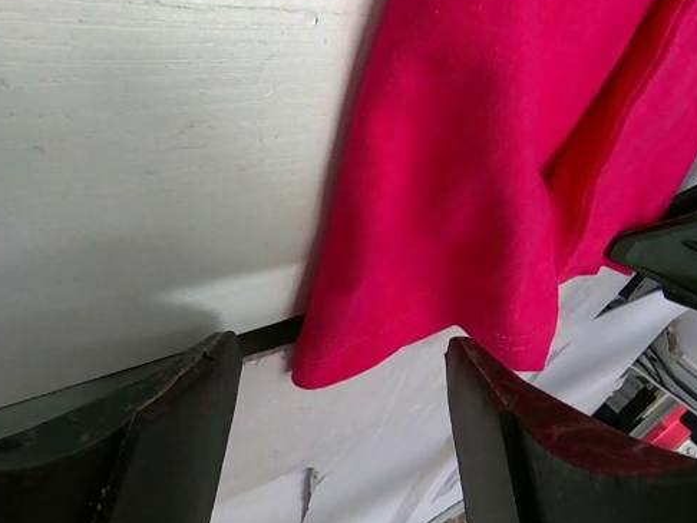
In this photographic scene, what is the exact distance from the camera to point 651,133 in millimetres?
208

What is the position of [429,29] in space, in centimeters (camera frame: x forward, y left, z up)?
(11.3, -1.6, 4.6)

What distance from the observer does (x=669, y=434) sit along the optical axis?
54.91 inches

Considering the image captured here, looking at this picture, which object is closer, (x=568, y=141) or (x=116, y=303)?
(x=116, y=303)

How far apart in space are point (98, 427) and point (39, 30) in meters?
0.06

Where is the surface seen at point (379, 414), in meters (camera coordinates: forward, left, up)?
(0.279, -0.016, -0.077)

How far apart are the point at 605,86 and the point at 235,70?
126mm

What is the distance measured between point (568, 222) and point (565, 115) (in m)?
0.04

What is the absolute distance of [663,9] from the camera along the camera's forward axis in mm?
161

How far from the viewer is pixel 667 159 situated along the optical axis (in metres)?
0.24

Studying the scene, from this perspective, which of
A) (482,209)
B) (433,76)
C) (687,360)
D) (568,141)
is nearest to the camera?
(433,76)

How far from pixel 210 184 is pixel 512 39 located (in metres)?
0.07

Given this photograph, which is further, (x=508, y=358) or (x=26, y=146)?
(x=508, y=358)

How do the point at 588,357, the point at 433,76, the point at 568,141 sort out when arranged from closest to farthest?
the point at 433,76
the point at 568,141
the point at 588,357

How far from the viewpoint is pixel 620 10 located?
15.4 cm

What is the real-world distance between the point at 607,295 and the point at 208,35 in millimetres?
385

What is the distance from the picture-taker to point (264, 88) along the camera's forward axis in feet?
0.36

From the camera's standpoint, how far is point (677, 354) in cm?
75.4

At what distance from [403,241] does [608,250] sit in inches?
6.08

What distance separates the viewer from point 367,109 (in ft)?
0.41

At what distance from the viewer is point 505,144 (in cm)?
13.6

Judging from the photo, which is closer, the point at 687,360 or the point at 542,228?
the point at 542,228

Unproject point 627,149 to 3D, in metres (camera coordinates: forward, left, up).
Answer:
(0.199, -0.099, 0.040)
